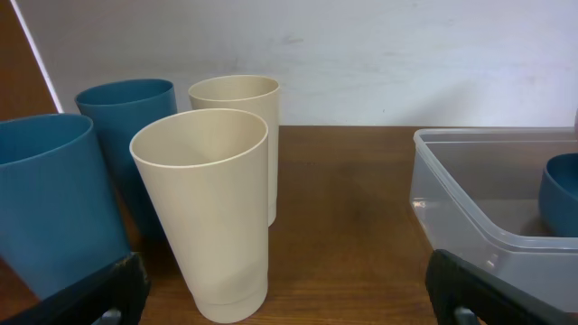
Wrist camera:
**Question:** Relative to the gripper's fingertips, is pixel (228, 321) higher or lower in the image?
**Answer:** lower

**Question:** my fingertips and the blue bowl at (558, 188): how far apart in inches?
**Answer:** 12.9in

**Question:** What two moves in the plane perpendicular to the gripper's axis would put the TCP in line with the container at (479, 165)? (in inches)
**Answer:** right 9.5in / down 3.7in

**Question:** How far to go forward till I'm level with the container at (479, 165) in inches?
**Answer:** 10.4in

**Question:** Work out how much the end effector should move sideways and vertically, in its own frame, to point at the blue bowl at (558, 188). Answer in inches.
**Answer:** right 10.5in / down 3.0in

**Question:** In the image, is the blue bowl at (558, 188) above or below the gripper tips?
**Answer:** above

